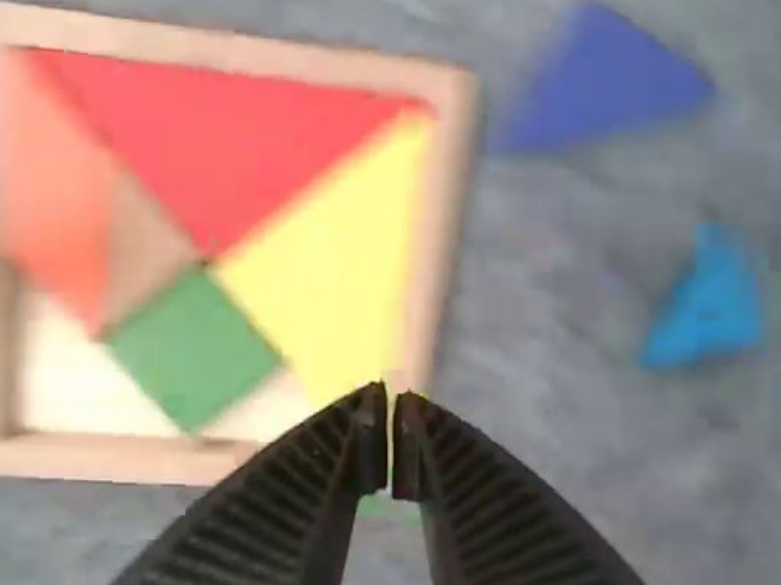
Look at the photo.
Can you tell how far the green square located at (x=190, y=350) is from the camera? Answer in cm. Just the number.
18.0

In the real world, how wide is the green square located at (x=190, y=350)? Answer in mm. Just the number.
33

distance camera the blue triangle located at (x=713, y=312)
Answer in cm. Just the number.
19.2

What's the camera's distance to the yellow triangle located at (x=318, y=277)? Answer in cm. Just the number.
18.1

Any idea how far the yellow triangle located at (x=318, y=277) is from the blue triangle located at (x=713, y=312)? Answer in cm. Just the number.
11.0

